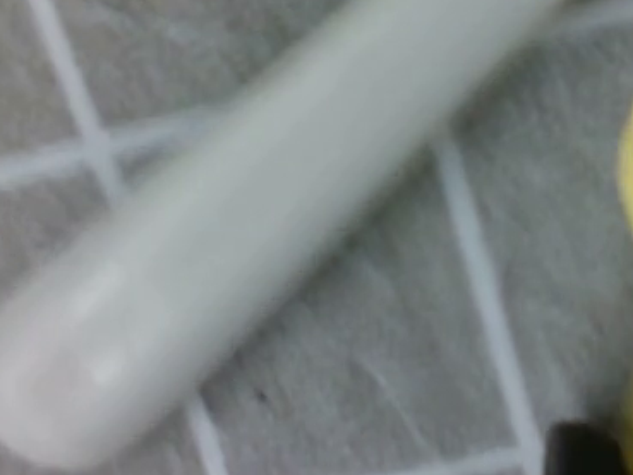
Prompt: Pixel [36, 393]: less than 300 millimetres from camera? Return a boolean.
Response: true

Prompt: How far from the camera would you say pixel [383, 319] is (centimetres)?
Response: That's 12 centimetres.

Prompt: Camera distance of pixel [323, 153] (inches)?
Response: Close to 4 inches.

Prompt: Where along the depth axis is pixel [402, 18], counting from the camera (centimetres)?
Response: Close to 11 centimetres.

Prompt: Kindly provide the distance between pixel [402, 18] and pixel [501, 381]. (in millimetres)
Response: Looks like 46 millimetres.

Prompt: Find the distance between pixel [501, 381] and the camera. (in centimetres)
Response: That's 12 centimetres.

